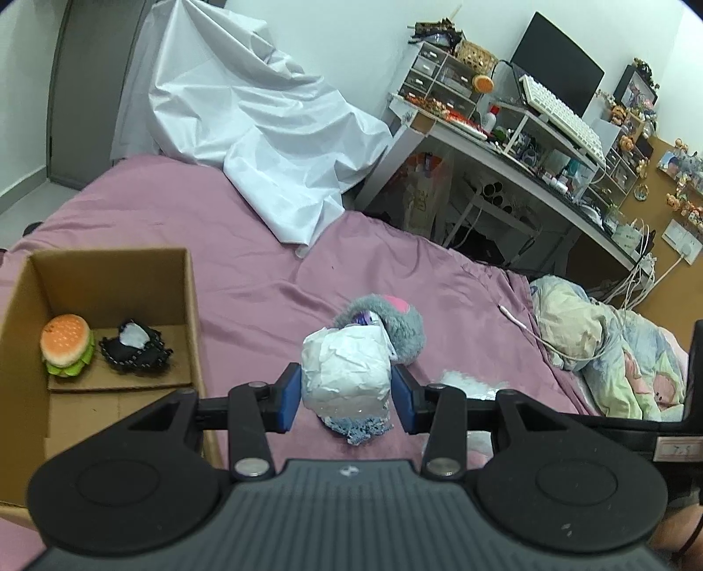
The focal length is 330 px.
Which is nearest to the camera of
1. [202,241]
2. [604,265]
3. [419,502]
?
[419,502]

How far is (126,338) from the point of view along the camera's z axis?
228 mm

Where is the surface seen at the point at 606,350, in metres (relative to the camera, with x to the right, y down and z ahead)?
(0.502, 0.111, 0.484)

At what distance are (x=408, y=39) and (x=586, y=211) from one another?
0.797m

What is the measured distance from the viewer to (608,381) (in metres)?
0.454

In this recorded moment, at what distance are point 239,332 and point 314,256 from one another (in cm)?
17.4

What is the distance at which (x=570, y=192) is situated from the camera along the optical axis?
2.763ft

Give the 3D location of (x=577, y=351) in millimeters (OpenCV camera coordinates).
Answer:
(411, 104, 477)

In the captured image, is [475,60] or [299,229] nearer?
[299,229]

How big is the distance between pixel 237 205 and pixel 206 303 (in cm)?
21.7

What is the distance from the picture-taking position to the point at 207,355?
277 mm

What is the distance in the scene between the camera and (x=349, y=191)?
2.423 ft

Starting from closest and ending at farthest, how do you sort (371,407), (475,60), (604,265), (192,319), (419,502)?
(419,502) → (371,407) → (192,319) → (475,60) → (604,265)

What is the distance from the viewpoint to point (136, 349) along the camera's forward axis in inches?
8.97

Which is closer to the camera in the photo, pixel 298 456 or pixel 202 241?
pixel 298 456

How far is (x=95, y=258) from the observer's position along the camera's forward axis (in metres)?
0.203

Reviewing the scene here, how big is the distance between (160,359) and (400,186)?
2.801 ft

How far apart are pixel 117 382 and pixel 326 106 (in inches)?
26.80

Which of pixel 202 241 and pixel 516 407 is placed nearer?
pixel 516 407

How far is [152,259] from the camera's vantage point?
8.97 inches

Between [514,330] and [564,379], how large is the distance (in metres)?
0.133

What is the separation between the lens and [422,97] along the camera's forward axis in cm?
73.9

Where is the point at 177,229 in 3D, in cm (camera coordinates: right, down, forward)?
(-22.7, -8.5, 38.9)
